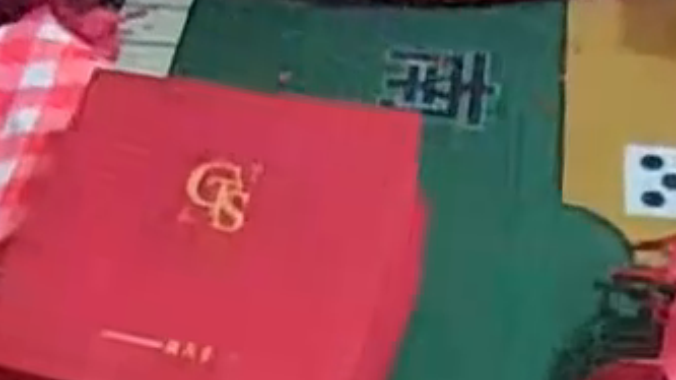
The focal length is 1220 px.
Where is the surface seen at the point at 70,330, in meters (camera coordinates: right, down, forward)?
(-0.098, 0.051, 0.442)

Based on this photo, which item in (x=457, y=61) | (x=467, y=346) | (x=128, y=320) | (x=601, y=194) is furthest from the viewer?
(x=457, y=61)

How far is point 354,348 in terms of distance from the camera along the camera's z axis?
0.44 metres

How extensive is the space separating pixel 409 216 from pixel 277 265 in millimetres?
62

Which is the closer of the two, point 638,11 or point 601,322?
point 601,322

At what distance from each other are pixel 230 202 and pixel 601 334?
0.539ft

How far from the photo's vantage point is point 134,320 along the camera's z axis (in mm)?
442

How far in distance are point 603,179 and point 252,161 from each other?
7.29 inches

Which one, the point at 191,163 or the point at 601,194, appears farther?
the point at 601,194

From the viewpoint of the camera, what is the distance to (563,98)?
1.988 feet

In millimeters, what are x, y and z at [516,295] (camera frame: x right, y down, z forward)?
(76, 45, 522)

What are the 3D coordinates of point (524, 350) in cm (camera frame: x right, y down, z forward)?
(7.7, 6.6, 50.2)

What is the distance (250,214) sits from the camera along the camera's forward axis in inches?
18.10

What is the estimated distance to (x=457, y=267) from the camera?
21.01 inches

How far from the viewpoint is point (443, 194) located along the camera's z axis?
0.56m

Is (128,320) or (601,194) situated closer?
(128,320)

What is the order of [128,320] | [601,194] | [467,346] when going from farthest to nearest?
1. [601,194]
2. [467,346]
3. [128,320]

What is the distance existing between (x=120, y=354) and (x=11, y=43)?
0.23 m

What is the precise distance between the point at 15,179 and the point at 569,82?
27.5 cm

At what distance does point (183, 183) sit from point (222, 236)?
1.14 inches

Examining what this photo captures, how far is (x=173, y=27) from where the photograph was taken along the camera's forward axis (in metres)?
0.65

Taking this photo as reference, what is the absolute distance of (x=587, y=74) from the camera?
0.62 metres

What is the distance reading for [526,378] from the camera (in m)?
0.49
